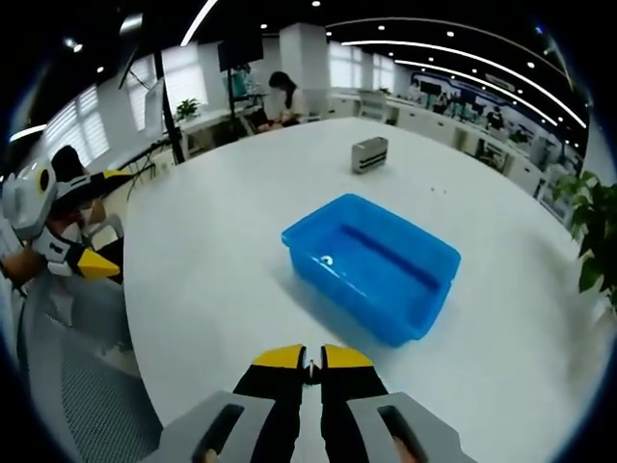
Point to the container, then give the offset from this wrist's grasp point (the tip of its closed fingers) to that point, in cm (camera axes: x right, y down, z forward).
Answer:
(371, 265), offset (7.1, -3.9, 11.9)

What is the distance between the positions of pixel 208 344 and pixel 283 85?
224.7 centimetres

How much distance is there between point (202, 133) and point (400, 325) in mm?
3077

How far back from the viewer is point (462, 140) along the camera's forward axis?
196.7 centimetres

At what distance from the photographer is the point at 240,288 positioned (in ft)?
0.745

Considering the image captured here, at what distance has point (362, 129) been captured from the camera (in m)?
0.748

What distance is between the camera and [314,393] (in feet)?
0.482

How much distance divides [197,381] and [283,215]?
263 millimetres

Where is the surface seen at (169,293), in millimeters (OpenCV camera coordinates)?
(-187, 62, 218)

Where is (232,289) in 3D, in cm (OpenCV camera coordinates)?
(-9.2, 5.1, 22.6)

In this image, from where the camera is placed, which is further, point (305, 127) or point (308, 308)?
point (305, 127)

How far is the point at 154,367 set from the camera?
14.7 centimetres

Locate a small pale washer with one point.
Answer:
[328,260]

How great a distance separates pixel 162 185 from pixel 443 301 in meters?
0.677

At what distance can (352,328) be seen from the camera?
191mm

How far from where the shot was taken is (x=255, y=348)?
17.7 centimetres

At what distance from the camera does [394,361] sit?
0.163m

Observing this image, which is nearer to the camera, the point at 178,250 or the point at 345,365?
the point at 345,365

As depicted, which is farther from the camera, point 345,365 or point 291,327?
point 291,327
